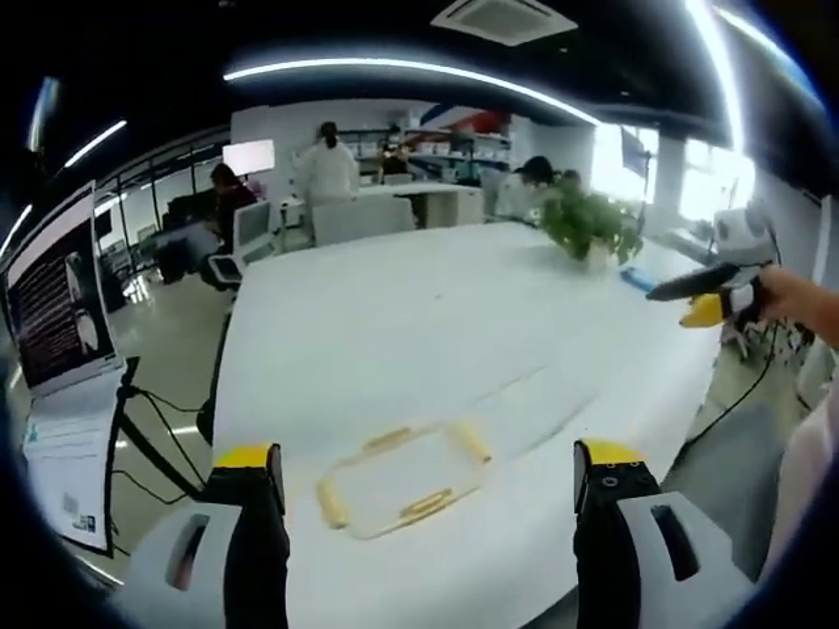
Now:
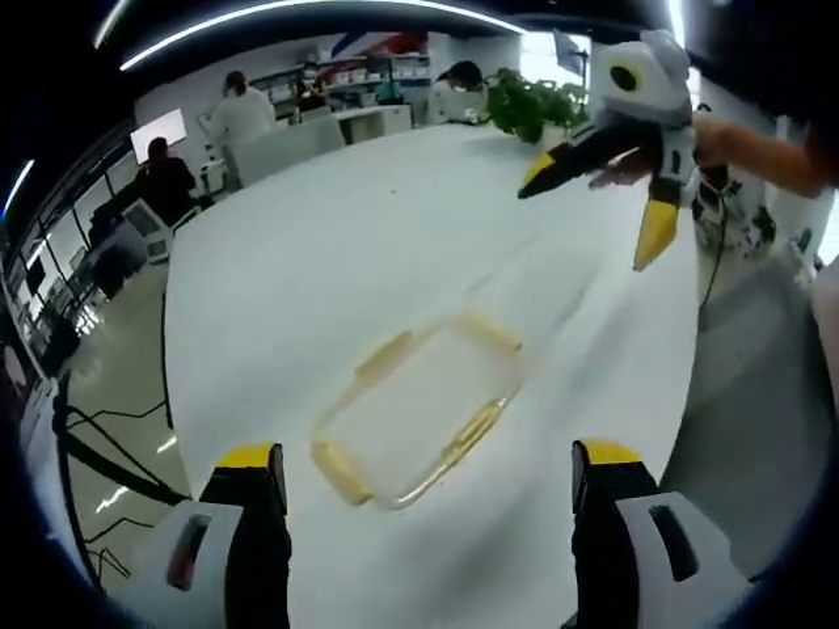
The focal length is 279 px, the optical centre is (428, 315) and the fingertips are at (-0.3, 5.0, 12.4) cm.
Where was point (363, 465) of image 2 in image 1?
[347, 506]
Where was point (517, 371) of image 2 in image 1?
[480, 476]
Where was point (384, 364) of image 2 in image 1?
[383, 446]
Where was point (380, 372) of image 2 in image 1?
[379, 450]
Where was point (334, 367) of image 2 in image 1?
[345, 438]
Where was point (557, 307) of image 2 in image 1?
[535, 432]
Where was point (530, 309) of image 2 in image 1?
[510, 431]
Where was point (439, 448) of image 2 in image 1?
[400, 509]
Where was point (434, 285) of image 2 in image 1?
[442, 393]
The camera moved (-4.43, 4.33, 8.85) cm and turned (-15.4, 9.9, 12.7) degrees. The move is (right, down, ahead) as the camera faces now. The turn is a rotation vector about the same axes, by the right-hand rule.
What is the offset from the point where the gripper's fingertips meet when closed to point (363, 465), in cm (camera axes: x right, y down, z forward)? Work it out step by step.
In image 1: (347, 506)
Lens distortion: too large to triangulate
Depth ~ 19.5 cm
Right of the camera ~ -5.2 cm
Down from the camera ~ 12.0 cm
Offset = (right, down, depth) - fingertips = (-5.2, 12.0, 19.5) - (-0.3, 5.0, 12.4) = (-4.9, 7.0, 7.1) cm
Between the fingers? no
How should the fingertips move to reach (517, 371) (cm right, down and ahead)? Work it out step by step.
In image 1: (480, 476)
Lens distortion: too large to triangulate
Depth ~ 24.4 cm
Right of the camera ~ 8.1 cm
Down from the camera ~ 5.2 cm
Offset = (right, down, depth) - fingertips = (8.1, 5.2, 24.4) - (-0.3, 5.0, 12.4) = (8.4, 0.2, 12.0) cm
Between the fingers? no
